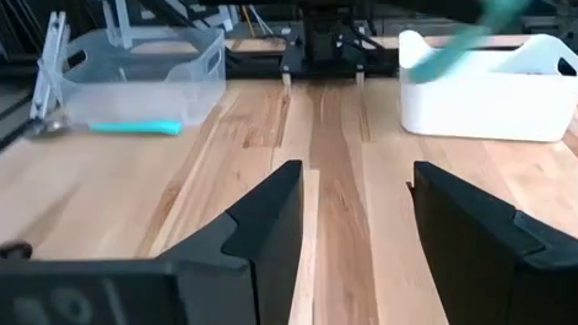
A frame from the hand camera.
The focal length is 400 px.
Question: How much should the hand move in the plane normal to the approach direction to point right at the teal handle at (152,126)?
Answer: 21.3 centimetres left, then 12.9 centimetres down

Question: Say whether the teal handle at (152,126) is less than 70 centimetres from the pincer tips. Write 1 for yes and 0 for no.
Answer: 1

